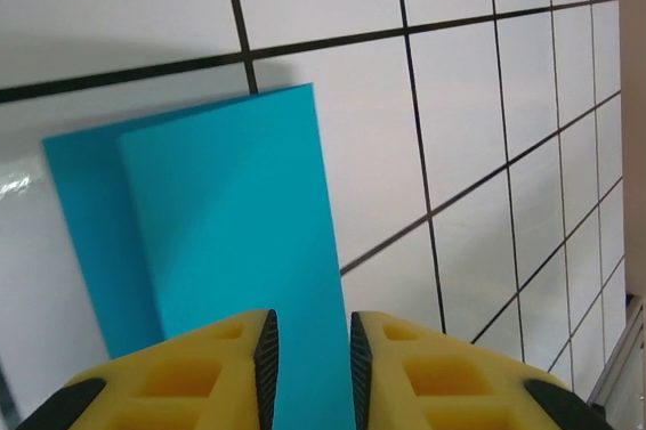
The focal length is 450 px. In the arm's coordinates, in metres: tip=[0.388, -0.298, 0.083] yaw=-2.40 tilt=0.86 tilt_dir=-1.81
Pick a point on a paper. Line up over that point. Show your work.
Paper: at (231, 210)
Where the gripper would land: (204, 287)
Offset right in the picture ≈ 0.010 m
Offset up in the picture ≈ 0.021 m
Picture right, in the arm's axes = (cos(yaw), sin(yaw)) = (cos(-2.40), sin(-2.40)) = (-0.737, -0.675)
Picture up, in the arm's axes = (-sin(yaw), cos(yaw)) = (0.675, -0.737)
Move = offset right × picture right + offset up × picture up = 0.010 × (-0.737, -0.675) + 0.021 × (0.675, -0.737) = (0.007, -0.022) m
Target = tip + move = (0.388, -0.298) + (0.007, -0.022) = (0.395, -0.320) m
Length of the move = √(0.007² + (-0.022)²) = 0.023 m
Lined up already (within 0.02 m)? 0.023 ≥ 0.02, so no
